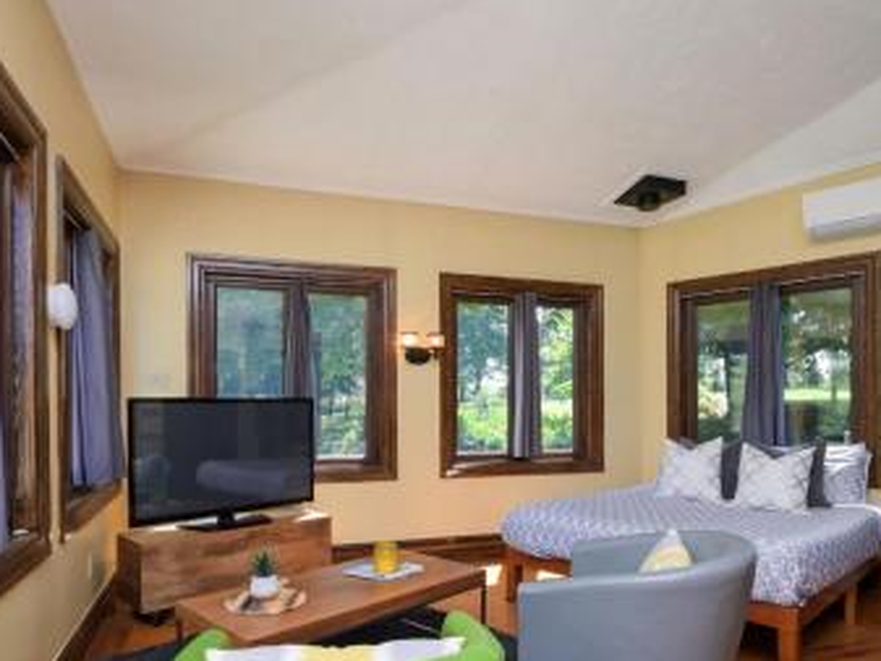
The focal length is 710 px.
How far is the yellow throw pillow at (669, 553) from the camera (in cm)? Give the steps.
Opposite edges: (641, 563), (693, 563)
Real size ≈ 18.0 cm
Apparent size = 693 - 641 = 52 px
Distance from the camera = focal length * real size / apparent size = 710 * 18.0 / 52 = 245.8 cm
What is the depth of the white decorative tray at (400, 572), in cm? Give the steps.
Opposite edges: (344, 569), (423, 570)
Real size ≈ 36.9 cm
Apparent size = sqrt((423 - 344)^2 + (570 - 569)^2) = 79 px
Distance from the camera = focal length * real size / apparent size = 710 * 36.9 / 79 = 331.6 cm
